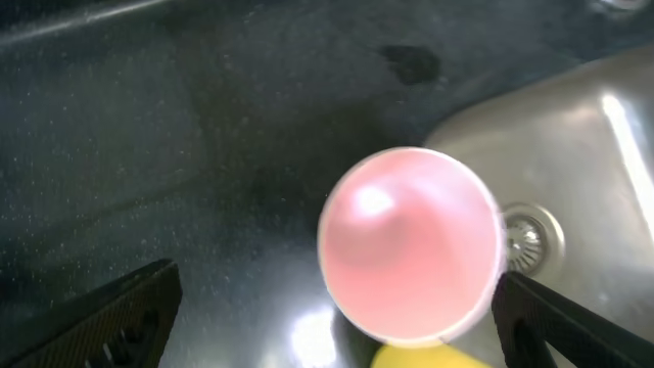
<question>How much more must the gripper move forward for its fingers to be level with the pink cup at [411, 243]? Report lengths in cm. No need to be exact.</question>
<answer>5cm.</answer>
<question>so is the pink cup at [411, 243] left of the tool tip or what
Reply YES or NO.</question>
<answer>NO.</answer>
